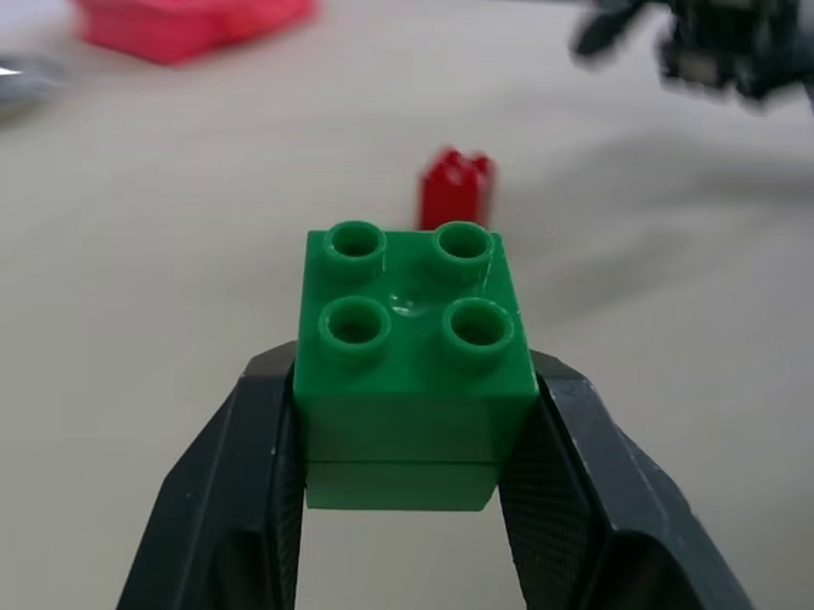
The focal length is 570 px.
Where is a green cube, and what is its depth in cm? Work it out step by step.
Position in the image: (416, 373)
Opposite edges: (296, 365), (531, 365)
Span in the image = 531 − 296 = 235 px
Physical span ≈ 3.2 cm
Depth = focal length × physical span / span in the image = 570 × 3.2 / 235 = 7.8 cm
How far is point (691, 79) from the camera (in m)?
0.305
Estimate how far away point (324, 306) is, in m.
0.083
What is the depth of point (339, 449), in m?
0.083
